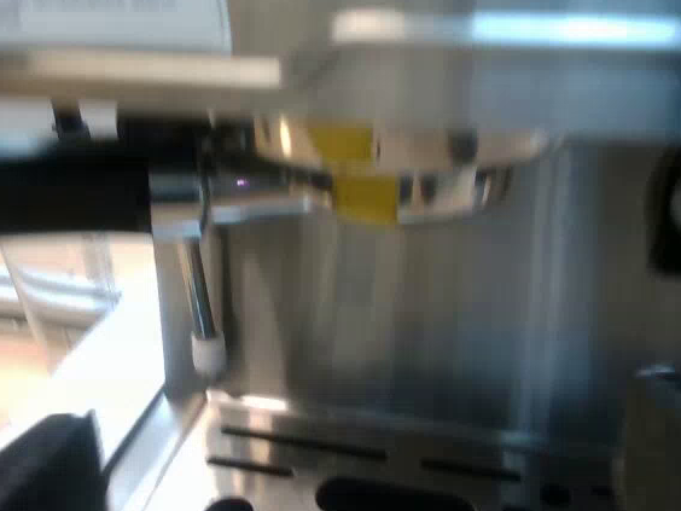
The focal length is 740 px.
The wand @ (198, 298) is farther from the camera than the handle @ (47, 197) by 9.7 cm.
Of the spot at pixel (191, 375) and the holder @ (367, 198), the one nearer the lens is the holder @ (367, 198).
Out of the spot at pixel (418, 59) and the drip tray @ (409, 457), closest to the camera is the spot at pixel (418, 59).
The 3D distance between the drip tray @ (409, 457) and the wand @ (198, 298) comes to 9.9 cm.
Of the pair the spot at pixel (324, 46) and the spot at pixel (441, 364), the one farther out is the spot at pixel (441, 364).
The photo places the spot at pixel (488, 51) at a depth of 10.6 cm.
Along the camera's viewing axis, the spot at pixel (533, 433) is 28.0 cm out.
Measured from the camera, the spot at pixel (668, 413) is 9.4 cm away.
